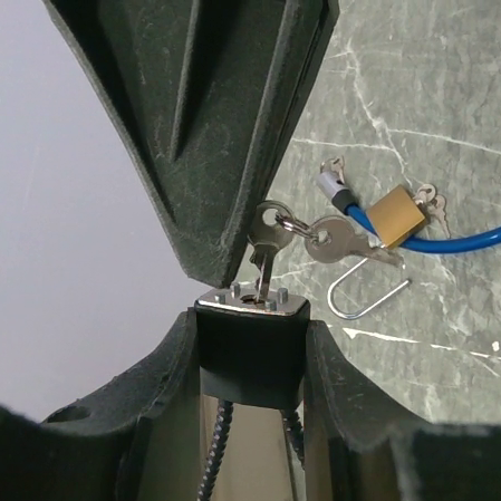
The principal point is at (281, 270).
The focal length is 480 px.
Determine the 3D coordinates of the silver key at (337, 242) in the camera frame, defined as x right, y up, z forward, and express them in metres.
(0.017, 0.009, 0.148)
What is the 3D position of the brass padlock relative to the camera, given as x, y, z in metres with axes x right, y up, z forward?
(0.109, 0.051, 0.461)
